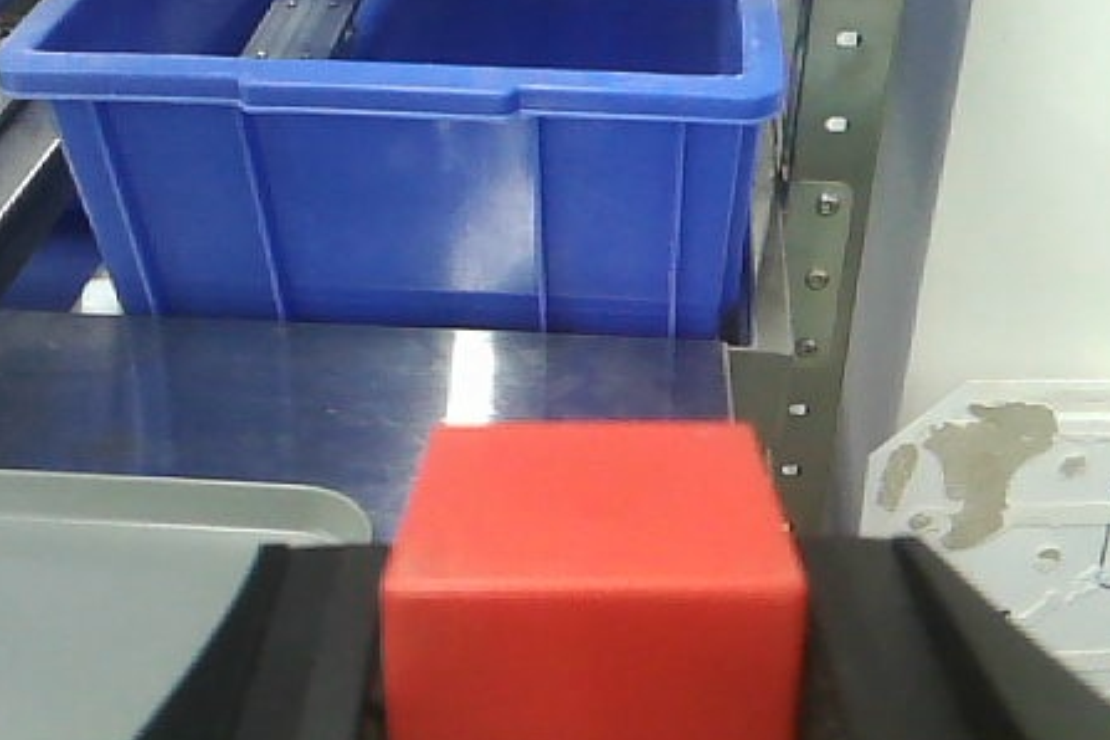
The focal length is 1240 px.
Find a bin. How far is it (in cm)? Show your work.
Location: (520, 145)
Edge pixels: (19, 29), (781, 58)
Apparent size = √((781 - 19)² + (58 - 29)²) = 763 px
Real size ≈ 34.3 cm
Depth = focal length · real size / apparent size = 1240 · 34.3 / 763 = 55.7 cm
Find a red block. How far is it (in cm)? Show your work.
Location: (597, 582)
Edge pixels: (386, 675), (798, 675)
Apparent size = 798 - 386 = 412 px
Real size ≈ 3.1 cm
Depth = focal length · real size / apparent size = 1240 · 3.1 / 412 = 9.3 cm
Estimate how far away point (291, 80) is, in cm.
53.1
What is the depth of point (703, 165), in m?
0.556
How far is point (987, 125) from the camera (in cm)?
76.9
